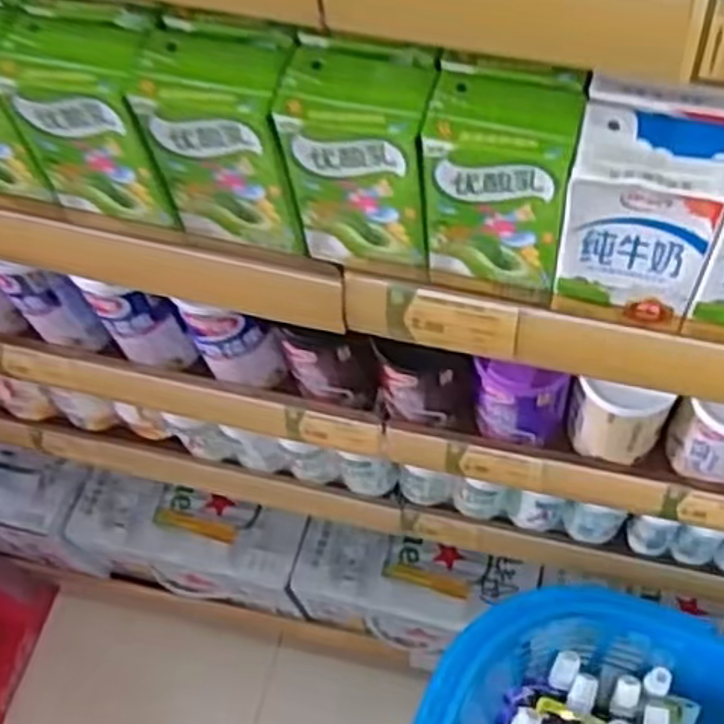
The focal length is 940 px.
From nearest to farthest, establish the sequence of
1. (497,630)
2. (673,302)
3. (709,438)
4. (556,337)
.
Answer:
(673,302) < (556,337) < (709,438) < (497,630)

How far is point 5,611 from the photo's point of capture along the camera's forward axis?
4.426ft

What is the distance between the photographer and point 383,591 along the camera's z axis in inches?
42.49

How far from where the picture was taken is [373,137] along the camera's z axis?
0.397 metres

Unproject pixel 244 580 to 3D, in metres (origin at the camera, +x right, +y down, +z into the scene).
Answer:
(-0.134, 0.257, 1.119)

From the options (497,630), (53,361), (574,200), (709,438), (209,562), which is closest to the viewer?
(574,200)

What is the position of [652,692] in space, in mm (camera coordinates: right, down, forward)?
(225, 256, 701)

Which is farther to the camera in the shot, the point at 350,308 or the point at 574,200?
the point at 350,308

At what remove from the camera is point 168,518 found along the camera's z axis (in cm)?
113.1

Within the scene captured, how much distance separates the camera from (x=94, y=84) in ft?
1.382

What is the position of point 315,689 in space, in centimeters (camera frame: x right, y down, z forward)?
(-6.5, 48.5, 139.4)

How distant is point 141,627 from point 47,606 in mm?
134

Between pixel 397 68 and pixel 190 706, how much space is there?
1.177 metres

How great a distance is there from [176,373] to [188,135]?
304mm

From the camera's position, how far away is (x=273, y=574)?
3.619 feet

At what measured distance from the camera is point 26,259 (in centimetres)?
60.9

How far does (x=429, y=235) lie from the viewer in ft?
1.481

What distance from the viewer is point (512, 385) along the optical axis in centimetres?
56.8

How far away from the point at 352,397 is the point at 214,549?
1.707 ft

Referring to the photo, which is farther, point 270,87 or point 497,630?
point 497,630

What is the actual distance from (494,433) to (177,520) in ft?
1.949

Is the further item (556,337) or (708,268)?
(556,337)

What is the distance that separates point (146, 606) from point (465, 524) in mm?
739
